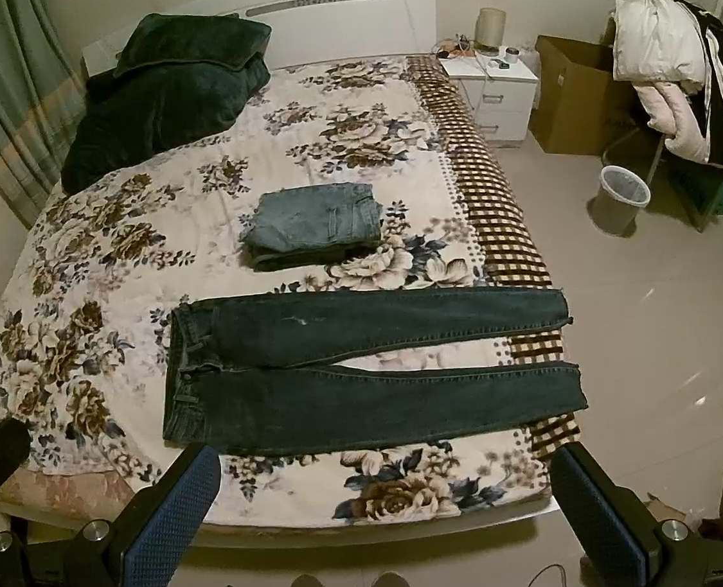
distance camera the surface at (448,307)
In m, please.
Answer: About 0.756 m from the camera.
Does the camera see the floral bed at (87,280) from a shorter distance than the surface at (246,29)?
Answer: yes
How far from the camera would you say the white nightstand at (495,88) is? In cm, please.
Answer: 145.2 cm, roughly.
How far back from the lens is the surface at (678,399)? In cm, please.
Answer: Its depth is about 100.3 cm.
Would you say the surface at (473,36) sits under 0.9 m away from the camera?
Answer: no
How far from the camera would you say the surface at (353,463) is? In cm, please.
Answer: That's 61.6 cm.
